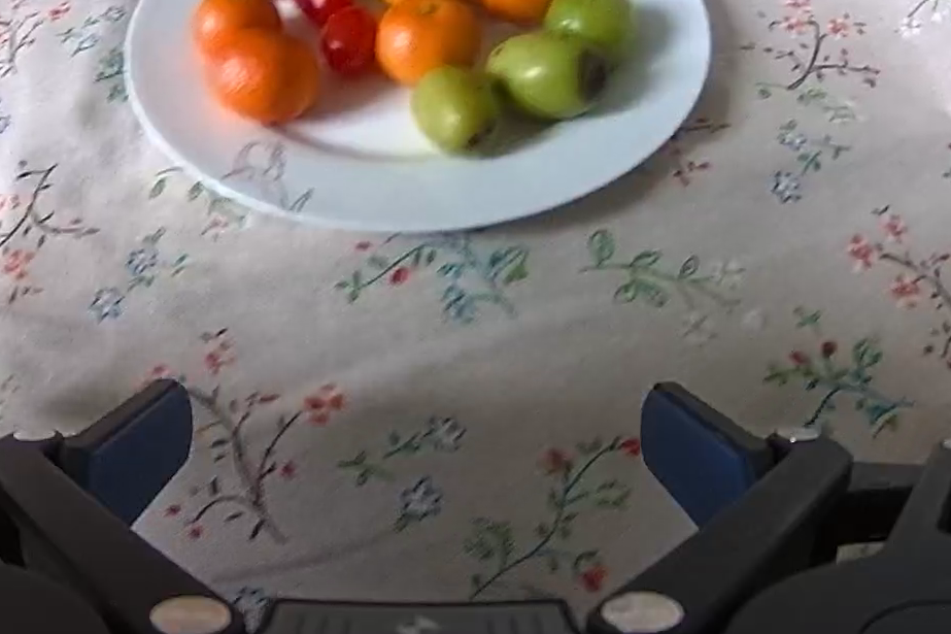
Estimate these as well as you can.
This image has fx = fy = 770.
Measured side to side, is the green fruit near (x=548, y=73) larger than 10mm?
Options: No | Yes
Yes
please estimate depth for the green fruit near (x=548, y=73)
Options: 449mm | 212mm
212mm
Now find how far the green fruit near (x=548, y=73) is from the white plate near (x=353, y=166).
Options: 240mm | 476mm | 61mm | 121mm
61mm
